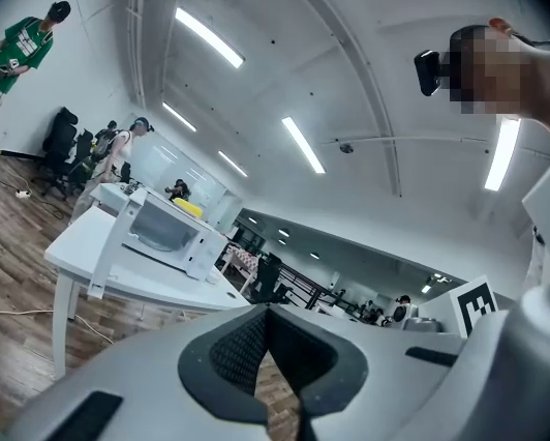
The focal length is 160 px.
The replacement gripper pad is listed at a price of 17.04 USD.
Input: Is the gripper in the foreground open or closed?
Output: Closed, with its tips meeting
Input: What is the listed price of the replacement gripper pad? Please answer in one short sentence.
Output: The replacement gripper pad is listed at 17.04 USD.
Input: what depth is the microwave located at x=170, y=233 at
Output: 0.78 m
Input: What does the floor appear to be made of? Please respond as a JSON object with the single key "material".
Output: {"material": "wood"}
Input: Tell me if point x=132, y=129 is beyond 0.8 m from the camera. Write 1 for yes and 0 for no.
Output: 1
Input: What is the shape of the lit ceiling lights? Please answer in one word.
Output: Rectangular
